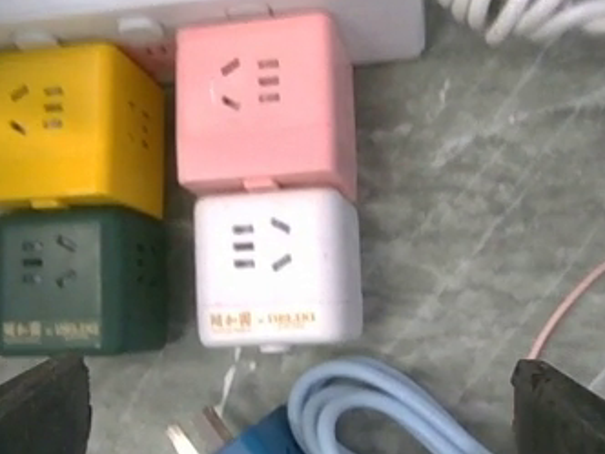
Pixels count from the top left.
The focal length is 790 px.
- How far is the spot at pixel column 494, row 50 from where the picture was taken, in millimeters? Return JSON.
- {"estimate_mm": 338}
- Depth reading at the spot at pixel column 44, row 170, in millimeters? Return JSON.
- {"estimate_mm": 302}
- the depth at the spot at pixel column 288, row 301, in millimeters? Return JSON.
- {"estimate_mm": 287}
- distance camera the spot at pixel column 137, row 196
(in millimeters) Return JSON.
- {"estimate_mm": 315}
